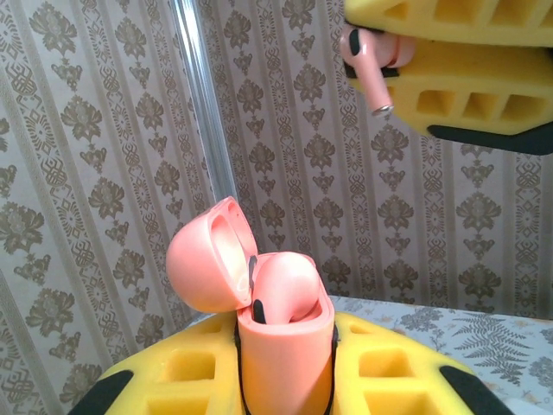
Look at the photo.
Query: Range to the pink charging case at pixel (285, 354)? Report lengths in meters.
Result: 0.064 m.
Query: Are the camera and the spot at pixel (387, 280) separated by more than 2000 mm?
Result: No.
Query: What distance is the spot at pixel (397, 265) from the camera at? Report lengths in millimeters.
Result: 689 mm.
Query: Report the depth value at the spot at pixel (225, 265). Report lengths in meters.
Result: 0.067 m.
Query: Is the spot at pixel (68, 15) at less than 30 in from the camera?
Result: Yes.
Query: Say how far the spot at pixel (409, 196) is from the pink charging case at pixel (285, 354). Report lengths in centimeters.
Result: 62.0 cm.
